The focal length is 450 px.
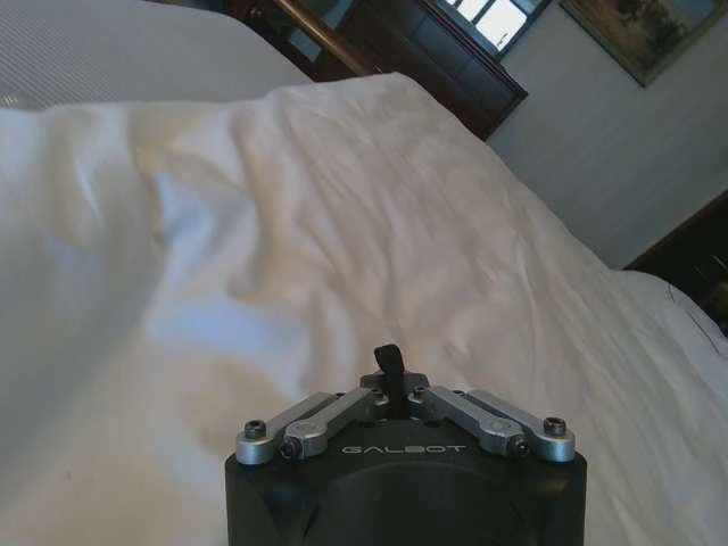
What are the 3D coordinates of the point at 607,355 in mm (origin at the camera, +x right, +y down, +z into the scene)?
(341, 107, 631)

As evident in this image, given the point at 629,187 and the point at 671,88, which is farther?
the point at 629,187

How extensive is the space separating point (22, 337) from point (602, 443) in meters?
0.46

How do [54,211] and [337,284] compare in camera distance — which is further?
[337,284]

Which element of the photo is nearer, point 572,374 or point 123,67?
point 572,374

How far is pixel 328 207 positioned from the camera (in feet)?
1.21

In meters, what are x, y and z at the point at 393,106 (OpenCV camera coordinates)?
(0.055, -0.360, 0.932)

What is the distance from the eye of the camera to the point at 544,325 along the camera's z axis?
503 millimetres

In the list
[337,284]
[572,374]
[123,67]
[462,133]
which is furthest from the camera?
[462,133]

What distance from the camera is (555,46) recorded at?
2939 millimetres

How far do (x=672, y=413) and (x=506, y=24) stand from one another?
2971mm

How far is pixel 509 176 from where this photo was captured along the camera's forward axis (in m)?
1.27

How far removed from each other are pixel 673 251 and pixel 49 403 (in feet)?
12.71

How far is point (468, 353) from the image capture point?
362mm

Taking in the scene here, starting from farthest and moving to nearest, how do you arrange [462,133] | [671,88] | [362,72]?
[671,88], [362,72], [462,133]

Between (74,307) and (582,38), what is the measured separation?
11.466 feet

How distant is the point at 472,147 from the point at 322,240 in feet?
3.10

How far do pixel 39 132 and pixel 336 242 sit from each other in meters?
0.19

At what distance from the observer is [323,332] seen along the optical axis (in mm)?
255

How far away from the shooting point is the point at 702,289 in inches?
124.76

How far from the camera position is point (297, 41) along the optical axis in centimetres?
313.9

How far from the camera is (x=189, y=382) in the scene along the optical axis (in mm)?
196

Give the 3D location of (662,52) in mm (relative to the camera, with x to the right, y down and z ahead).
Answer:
(1895, -1454, 2858)
